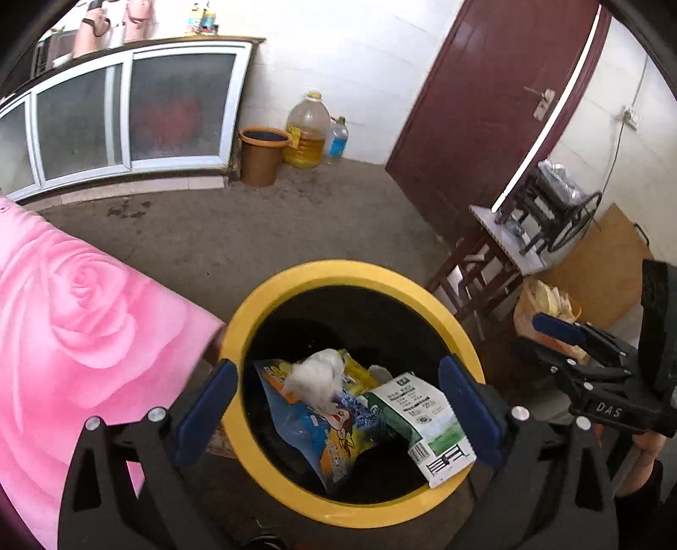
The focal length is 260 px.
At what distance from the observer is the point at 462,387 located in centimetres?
8.8

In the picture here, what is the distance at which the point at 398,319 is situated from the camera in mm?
321

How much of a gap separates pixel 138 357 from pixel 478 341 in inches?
46.08

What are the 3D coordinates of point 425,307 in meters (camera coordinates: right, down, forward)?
(0.104, 0.023, 0.298)

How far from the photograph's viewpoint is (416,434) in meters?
0.21

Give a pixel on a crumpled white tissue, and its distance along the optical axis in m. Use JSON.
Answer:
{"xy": [317, 374], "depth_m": 0.253}

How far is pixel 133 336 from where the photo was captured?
122 millimetres

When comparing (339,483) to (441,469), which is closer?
(441,469)

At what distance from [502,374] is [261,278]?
0.99 metres

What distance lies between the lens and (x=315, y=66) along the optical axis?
3.778 ft

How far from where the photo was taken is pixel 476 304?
0.87m

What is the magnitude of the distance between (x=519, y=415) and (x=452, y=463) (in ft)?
0.56

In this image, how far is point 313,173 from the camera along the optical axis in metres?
1.48

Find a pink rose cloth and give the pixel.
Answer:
(76, 330)

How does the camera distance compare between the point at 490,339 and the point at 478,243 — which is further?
the point at 490,339

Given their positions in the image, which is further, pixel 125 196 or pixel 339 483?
pixel 125 196

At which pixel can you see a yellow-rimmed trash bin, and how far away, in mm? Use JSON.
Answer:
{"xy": [295, 291], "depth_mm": 264}

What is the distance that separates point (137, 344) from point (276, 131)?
139.8 centimetres

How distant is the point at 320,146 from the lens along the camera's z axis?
1.45 metres

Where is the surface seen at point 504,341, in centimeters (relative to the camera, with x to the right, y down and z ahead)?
(63.9, 20.5, 83.9)
